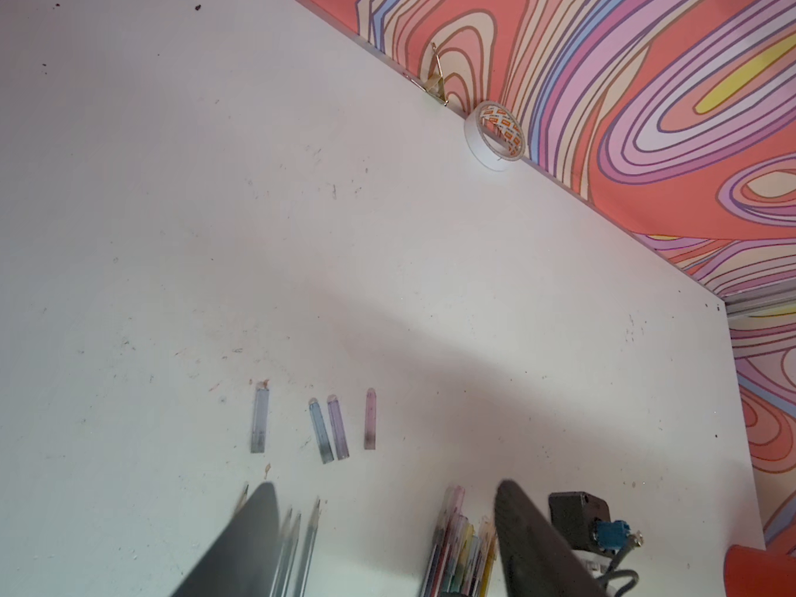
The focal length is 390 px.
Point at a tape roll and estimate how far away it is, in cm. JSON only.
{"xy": [495, 136], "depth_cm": 55.1}
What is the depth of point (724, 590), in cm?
52.6
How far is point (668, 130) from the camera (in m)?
0.55
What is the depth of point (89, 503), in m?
0.26
